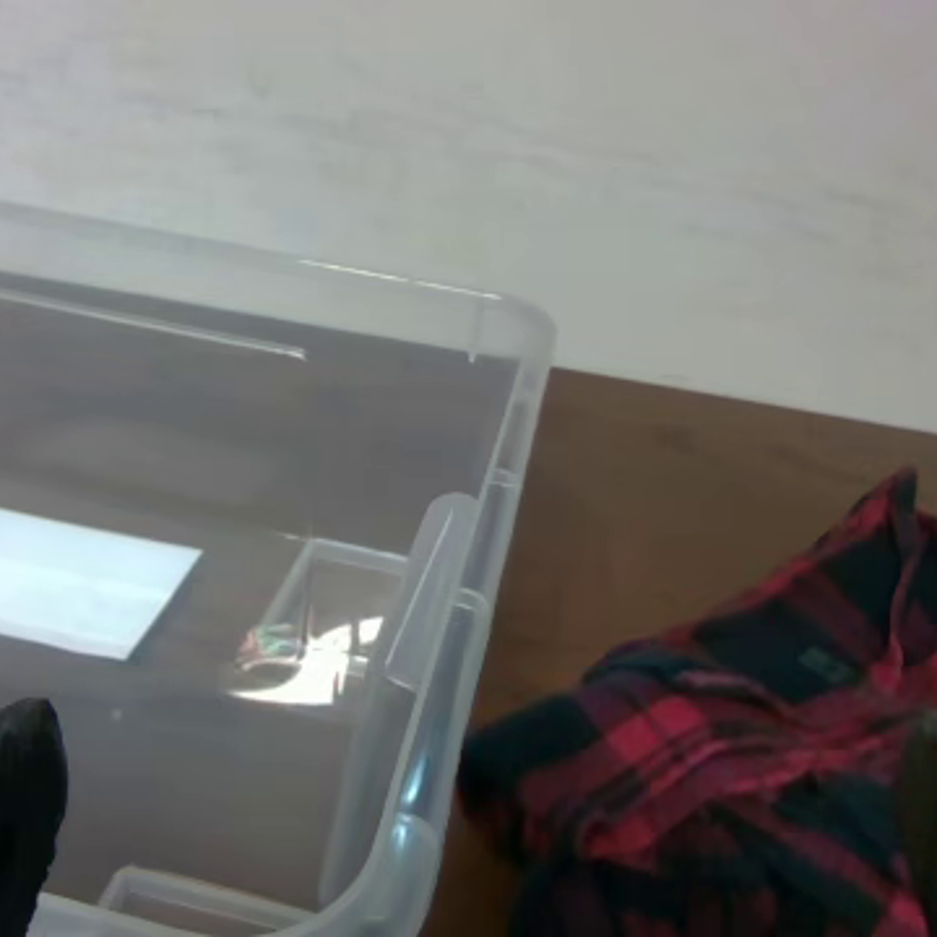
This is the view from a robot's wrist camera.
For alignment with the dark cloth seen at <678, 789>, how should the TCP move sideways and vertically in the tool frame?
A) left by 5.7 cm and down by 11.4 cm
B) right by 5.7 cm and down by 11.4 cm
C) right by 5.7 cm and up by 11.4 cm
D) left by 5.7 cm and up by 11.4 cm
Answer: B
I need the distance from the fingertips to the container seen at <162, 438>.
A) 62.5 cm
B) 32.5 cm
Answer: B
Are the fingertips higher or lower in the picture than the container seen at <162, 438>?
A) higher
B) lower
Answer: B
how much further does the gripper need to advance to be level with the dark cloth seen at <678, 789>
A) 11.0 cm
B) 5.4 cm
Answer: A
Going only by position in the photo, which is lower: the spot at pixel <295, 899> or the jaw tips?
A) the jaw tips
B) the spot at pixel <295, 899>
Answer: B
